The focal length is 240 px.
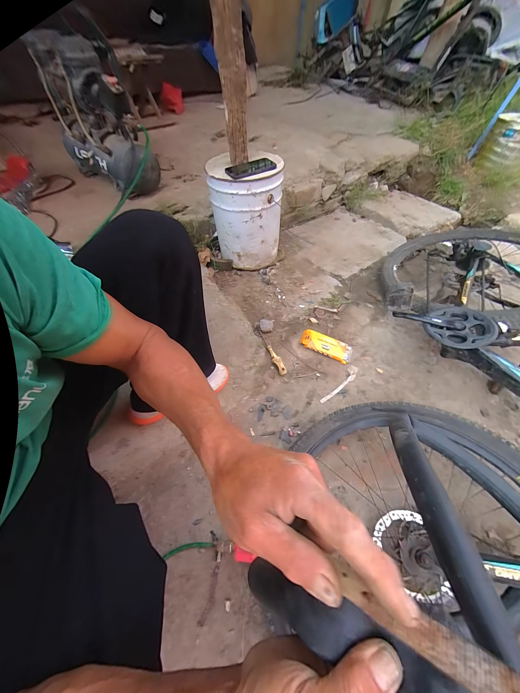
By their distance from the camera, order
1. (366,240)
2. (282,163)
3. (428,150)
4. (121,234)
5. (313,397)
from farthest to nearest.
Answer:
(428,150), (366,240), (282,163), (313,397), (121,234)

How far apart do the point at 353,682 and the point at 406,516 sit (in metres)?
0.536

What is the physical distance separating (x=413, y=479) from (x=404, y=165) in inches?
97.45

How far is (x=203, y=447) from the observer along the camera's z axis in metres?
0.229

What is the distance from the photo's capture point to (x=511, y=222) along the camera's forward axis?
1691 millimetres

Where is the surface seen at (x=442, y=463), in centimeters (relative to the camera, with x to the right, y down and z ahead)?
(53.1, 34.2, 70.2)

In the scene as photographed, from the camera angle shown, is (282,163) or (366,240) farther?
(366,240)

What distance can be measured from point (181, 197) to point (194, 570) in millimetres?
1360

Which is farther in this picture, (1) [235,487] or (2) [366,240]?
(2) [366,240]

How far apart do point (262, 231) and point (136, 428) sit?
2.728 ft

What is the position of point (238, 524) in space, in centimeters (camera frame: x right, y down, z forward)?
(-1.5, 12.8, 17.3)

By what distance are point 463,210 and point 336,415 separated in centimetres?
216.4

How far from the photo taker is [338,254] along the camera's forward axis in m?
1.256

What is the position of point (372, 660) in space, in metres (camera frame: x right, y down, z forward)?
(0.069, 0.193, 0.148)

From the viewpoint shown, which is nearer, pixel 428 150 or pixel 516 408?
pixel 516 408

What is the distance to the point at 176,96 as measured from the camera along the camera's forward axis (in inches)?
65.84

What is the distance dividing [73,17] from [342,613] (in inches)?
66.68

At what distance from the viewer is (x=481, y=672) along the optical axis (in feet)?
0.385

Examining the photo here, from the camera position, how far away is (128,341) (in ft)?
0.972

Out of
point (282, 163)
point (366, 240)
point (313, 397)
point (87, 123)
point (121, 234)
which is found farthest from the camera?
point (366, 240)

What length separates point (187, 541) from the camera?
0.561 m

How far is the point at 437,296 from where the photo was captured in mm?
1039

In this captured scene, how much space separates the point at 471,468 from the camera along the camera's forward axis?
516 millimetres
